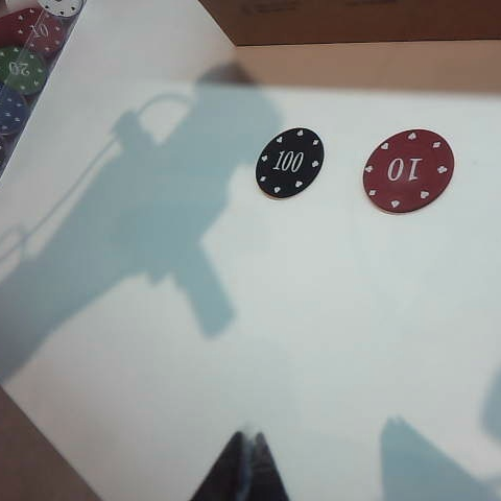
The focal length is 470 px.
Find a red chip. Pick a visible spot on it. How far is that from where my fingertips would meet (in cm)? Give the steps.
Where the fingertips would meet: pixel (248, 433), depth ≈ 9.6 cm
Red chip: pixel (408, 169), depth ≈ 20.2 cm
Forward = object depth - fingertip depth = 20.2 - 9.6 = 10.6 cm
Right of the fingertips ≈ 5.8 cm
Down from the fingertips ≈ -7.1 cm
Distance = √(forward² + right² + down²) = √(10.6² + 5.8² + (-7.1)²) = 14.0 cm
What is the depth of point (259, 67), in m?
0.28
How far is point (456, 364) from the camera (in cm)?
16.6
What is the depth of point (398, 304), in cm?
18.4
